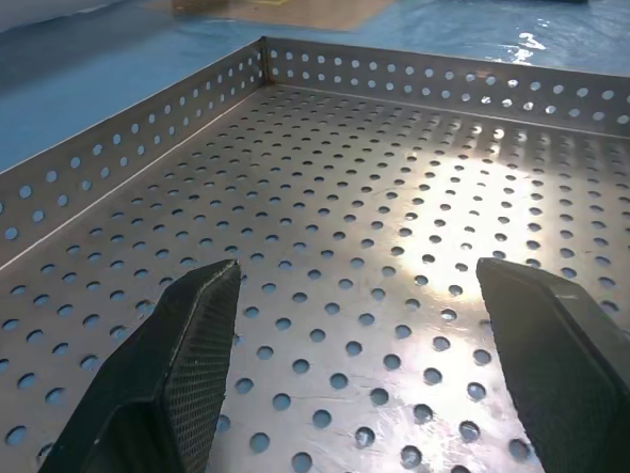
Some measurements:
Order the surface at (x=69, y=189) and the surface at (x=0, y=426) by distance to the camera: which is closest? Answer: the surface at (x=0, y=426)
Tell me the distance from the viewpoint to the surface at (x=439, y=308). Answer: about 173 mm
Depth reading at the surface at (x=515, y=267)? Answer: about 93 mm
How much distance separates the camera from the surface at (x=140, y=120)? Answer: about 254 mm
